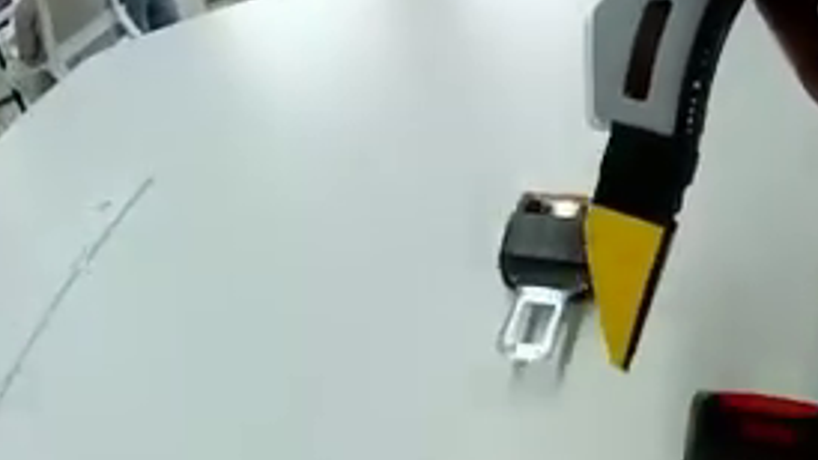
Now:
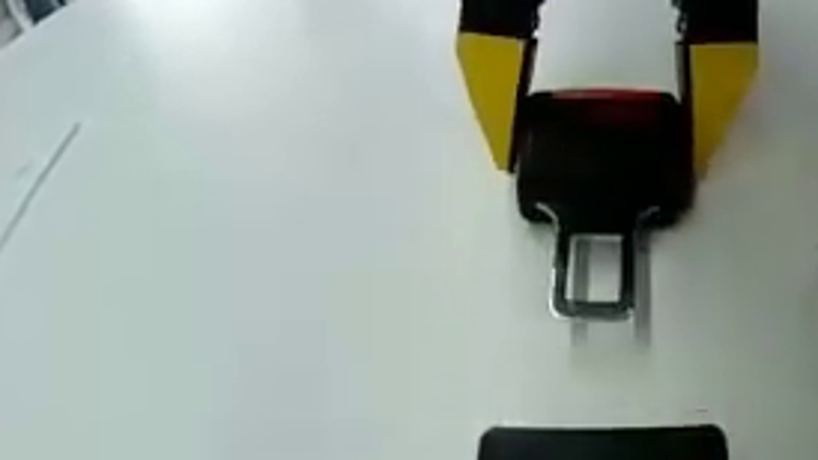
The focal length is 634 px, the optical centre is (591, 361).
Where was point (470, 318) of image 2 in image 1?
[420, 405]
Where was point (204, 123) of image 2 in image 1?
[259, 198]
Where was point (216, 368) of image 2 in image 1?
[236, 408]
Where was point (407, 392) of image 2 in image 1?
[364, 453]
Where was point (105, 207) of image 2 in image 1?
[172, 254]
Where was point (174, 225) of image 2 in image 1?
[223, 285]
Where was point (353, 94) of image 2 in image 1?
[378, 197]
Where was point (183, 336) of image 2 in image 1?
[217, 377]
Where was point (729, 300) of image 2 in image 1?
[613, 421]
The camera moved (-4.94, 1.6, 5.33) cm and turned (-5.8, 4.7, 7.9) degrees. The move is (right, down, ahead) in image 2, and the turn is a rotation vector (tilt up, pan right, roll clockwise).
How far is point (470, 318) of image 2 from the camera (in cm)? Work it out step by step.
In image 1: (420, 405)
Lens distortion: small
Corrected for the turn = (420, 405) rotated by (5.8, -4.7, -7.9) degrees = (367, 368)
Disparity in x = 367 - 470 = -103 px
Pixels from centre = 367 - 591 = -224 px
Depth = (focal length · move right - pixels from centre · move ahead) / disparity = (634 · (-4.94) - (-224) · 5.33) / (-103) = (-3131.96 - (-1193.92)) / (-103) = -1938.04 / (-103) = 18.8 cm
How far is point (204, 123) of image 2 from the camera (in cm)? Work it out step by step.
In image 1: (259, 198)
Lens distortion: too large to triangulate
Depth by eye ≈ 25.2 cm
